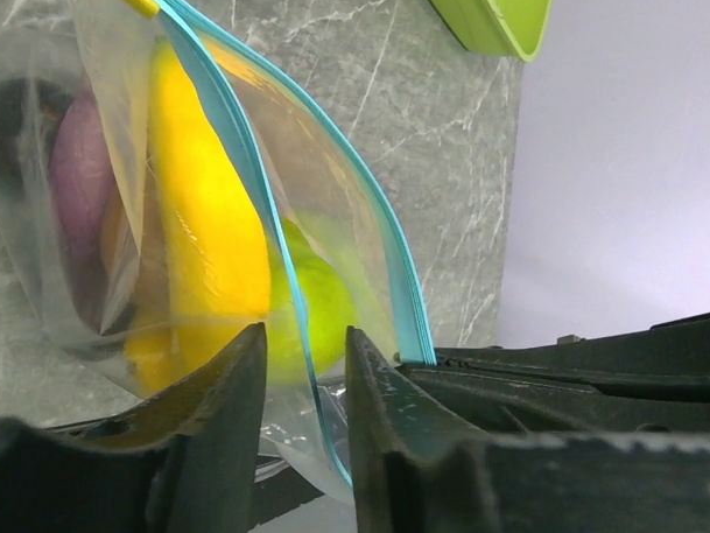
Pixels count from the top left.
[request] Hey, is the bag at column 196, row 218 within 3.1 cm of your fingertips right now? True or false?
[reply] False.
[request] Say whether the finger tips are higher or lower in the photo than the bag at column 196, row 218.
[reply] Lower.
